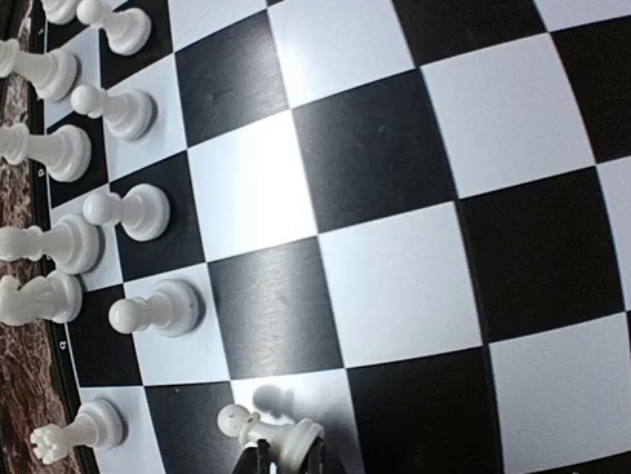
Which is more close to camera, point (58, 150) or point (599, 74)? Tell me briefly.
Comparing point (58, 150) with point (599, 74), the nearer to the camera is point (599, 74).
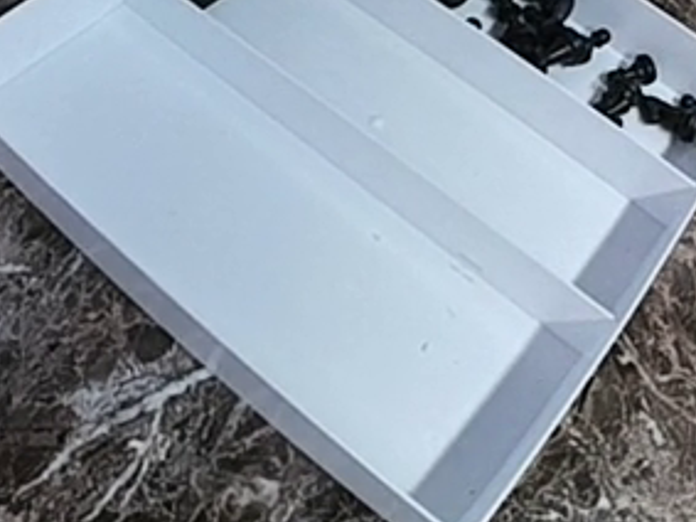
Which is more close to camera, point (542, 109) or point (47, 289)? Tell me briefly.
Comparing point (542, 109) with point (47, 289), the nearer to the camera is point (47, 289).
